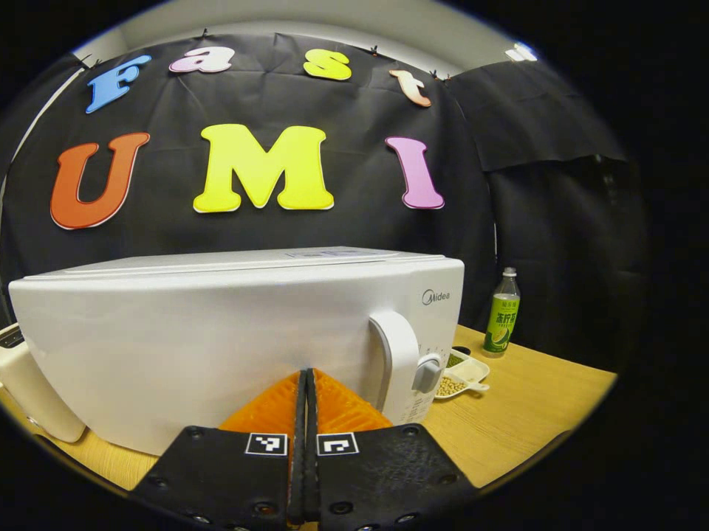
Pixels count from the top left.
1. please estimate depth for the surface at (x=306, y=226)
About 0.557m from the camera.
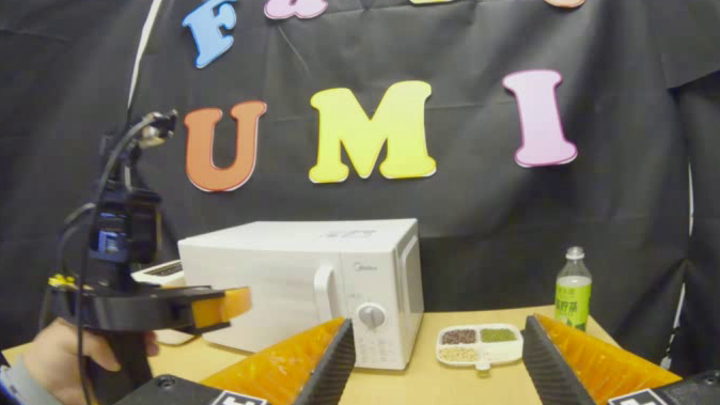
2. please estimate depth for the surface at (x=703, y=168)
About 0.537m from the camera.
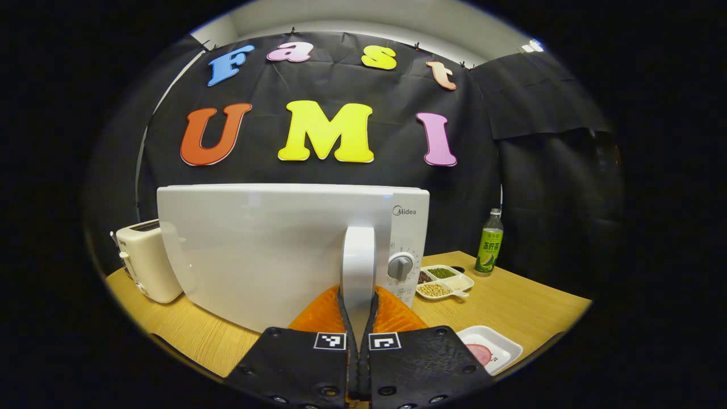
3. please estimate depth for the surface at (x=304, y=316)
About 0.086m from the camera.
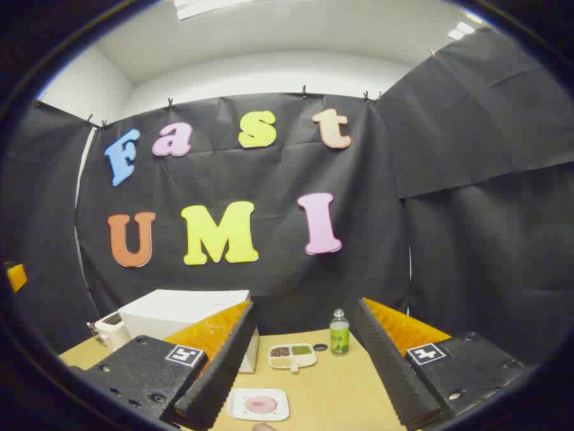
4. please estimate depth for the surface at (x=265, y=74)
About 1.134m from the camera.
